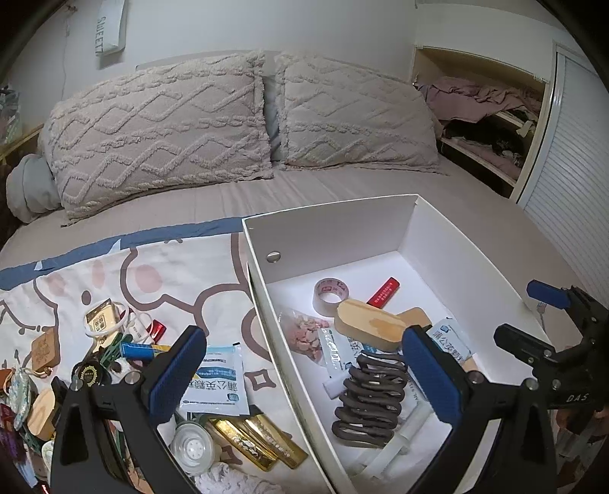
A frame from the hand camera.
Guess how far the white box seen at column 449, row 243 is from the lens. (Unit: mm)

274

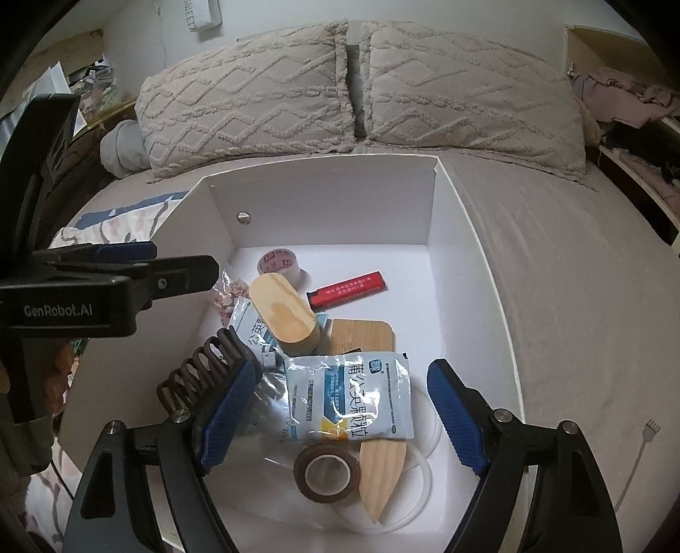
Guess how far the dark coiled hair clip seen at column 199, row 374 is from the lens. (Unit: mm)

174

